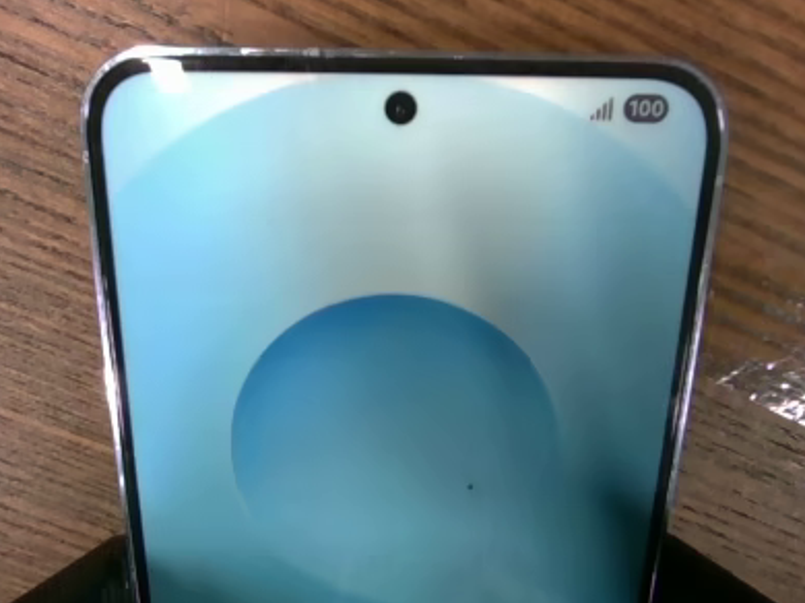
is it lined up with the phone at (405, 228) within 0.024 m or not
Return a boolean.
False
